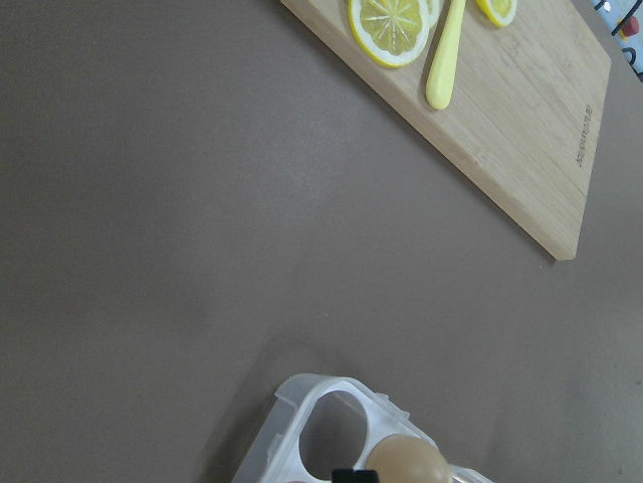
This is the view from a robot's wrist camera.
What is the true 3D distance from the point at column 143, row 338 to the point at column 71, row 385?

About 1.3 inches.

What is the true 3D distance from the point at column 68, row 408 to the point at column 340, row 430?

About 5.6 inches.

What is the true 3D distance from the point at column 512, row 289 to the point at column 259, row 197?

About 9.2 inches.

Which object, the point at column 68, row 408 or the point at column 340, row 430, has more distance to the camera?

The point at column 340, row 430.

